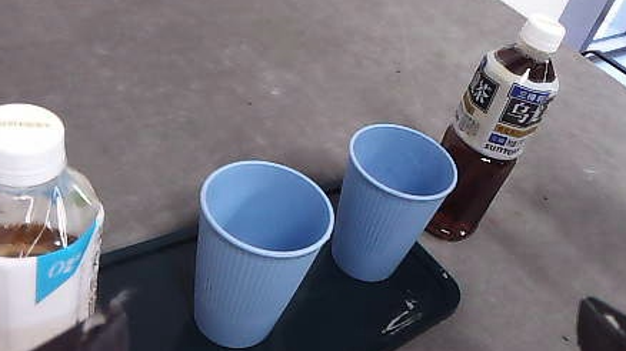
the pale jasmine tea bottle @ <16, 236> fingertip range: 17.8 cm
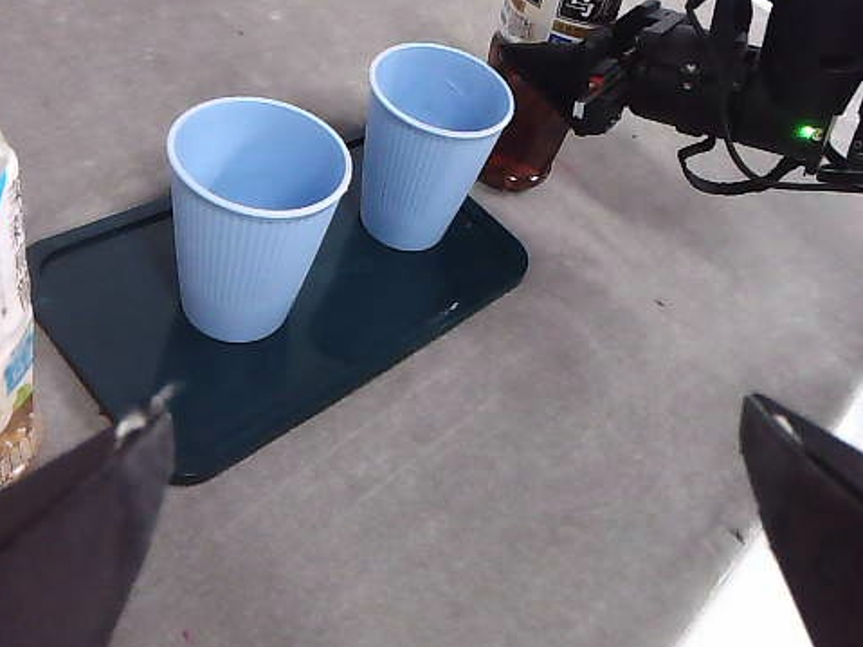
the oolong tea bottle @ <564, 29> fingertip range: 41.9 cm
